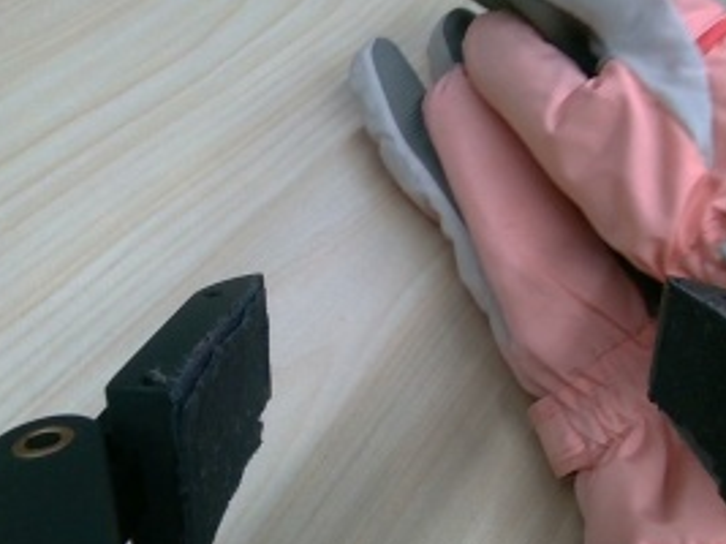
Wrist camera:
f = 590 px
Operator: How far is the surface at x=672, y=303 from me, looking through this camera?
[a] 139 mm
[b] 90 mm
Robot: b
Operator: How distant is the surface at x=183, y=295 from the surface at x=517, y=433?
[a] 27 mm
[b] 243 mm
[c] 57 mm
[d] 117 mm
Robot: d
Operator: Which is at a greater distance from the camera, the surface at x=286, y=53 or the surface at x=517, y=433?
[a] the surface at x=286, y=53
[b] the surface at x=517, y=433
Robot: a
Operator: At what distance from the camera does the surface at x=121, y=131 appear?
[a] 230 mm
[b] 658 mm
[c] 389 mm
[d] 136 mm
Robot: a
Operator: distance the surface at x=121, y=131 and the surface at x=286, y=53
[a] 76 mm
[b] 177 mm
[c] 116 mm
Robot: a
